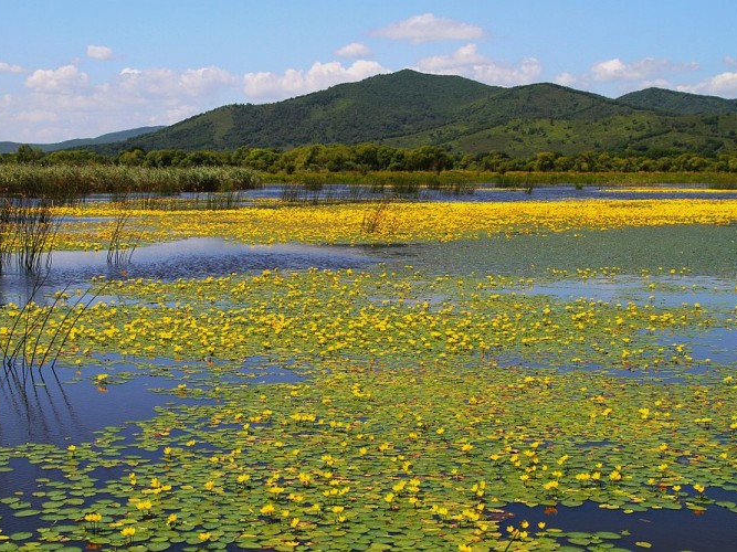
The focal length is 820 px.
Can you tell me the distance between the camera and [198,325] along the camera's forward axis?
14105 mm

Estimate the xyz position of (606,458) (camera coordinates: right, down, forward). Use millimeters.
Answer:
(2311, 1780, 8024)

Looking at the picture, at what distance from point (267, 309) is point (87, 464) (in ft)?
26.2

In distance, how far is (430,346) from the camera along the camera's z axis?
502 inches

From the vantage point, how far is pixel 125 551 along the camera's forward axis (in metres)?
6.04

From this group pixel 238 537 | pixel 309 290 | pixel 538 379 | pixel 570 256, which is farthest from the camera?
pixel 570 256

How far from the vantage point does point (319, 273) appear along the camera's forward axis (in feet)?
68.1

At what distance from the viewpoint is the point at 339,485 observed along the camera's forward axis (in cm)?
728

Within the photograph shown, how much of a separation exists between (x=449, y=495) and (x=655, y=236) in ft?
82.1

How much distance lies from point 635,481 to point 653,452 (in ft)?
2.91

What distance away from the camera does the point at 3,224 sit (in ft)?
72.6

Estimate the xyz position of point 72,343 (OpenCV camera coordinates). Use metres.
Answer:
(-4.67, 1.07, 12.84)

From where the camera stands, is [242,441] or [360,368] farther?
[360,368]

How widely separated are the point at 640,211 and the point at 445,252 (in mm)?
21732

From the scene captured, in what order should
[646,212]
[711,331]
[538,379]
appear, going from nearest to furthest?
[538,379], [711,331], [646,212]

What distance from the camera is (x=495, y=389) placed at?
10.4m

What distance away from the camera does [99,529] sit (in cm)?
642

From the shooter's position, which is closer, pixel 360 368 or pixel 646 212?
pixel 360 368

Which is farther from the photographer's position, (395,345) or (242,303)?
(242,303)

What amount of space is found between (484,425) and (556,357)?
357 cm

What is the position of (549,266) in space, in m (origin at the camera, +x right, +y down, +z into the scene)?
(4.79, -0.25, 21.79)

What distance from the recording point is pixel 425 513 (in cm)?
673

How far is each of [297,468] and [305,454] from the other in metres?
0.39
